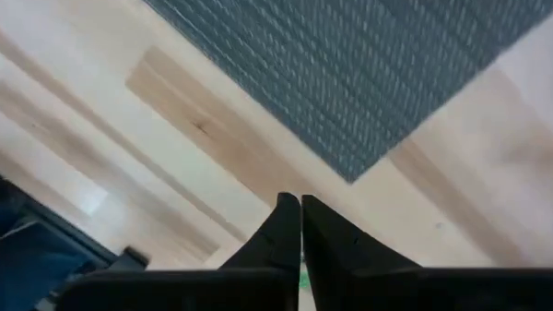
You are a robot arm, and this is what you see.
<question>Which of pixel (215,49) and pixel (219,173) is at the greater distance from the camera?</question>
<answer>pixel (219,173)</answer>
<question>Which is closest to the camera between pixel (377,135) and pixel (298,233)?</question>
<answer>pixel (298,233)</answer>
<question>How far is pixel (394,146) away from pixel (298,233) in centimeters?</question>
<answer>16 cm</answer>
